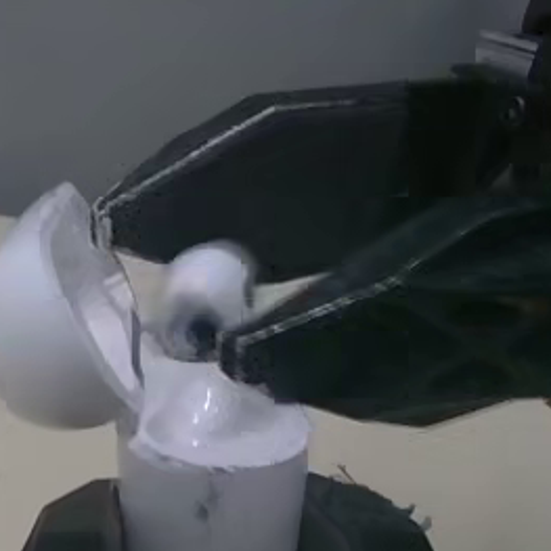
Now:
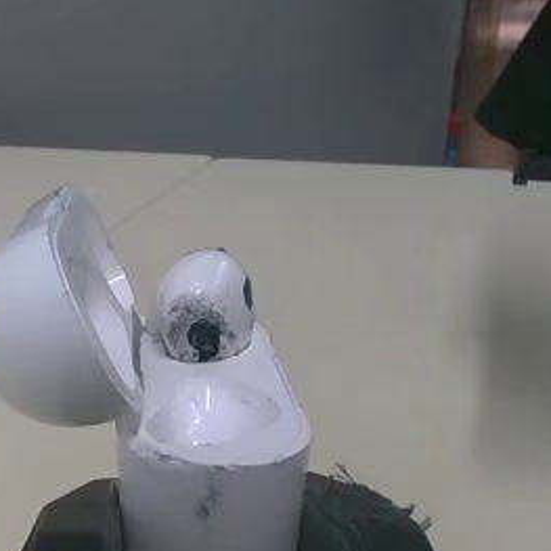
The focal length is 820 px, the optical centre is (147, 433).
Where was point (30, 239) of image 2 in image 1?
moved
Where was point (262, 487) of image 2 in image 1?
moved
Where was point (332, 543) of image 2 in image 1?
on the gripper
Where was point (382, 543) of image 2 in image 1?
on the gripper
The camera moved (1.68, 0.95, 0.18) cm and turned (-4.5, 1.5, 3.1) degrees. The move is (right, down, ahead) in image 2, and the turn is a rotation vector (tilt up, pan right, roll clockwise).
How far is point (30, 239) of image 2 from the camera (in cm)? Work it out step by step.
In image 1: it moved, so can't triangulate
Depth ≈ 8.1 cm
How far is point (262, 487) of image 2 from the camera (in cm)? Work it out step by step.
In image 1: it moved, so can't triangulate
Depth ≈ 7.9 cm
